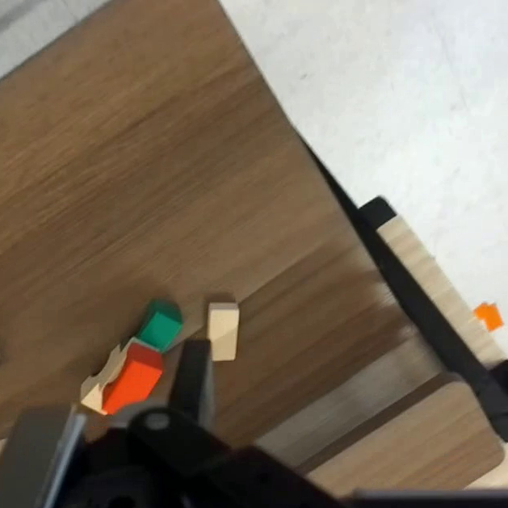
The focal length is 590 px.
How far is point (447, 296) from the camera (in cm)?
70.1
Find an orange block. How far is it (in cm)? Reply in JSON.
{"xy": [129, 390], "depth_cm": 51.6}
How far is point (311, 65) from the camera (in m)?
1.355
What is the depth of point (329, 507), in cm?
8.3
